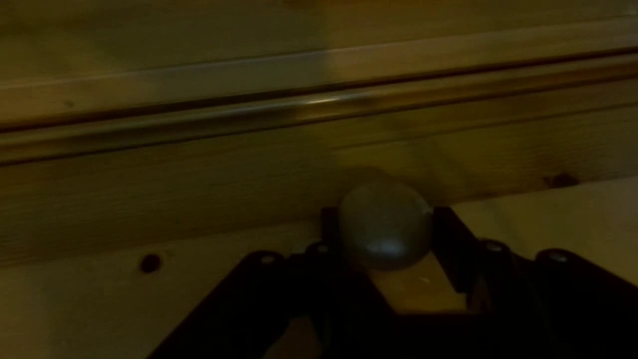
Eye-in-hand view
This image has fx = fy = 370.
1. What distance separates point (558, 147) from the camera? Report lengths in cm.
23.0
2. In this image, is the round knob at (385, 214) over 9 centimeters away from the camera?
Yes.
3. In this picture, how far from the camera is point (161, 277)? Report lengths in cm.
17.9
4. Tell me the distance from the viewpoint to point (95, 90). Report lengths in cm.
23.5
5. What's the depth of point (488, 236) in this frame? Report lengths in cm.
19.2
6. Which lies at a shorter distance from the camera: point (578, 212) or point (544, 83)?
point (578, 212)
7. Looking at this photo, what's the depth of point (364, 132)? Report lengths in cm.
23.2
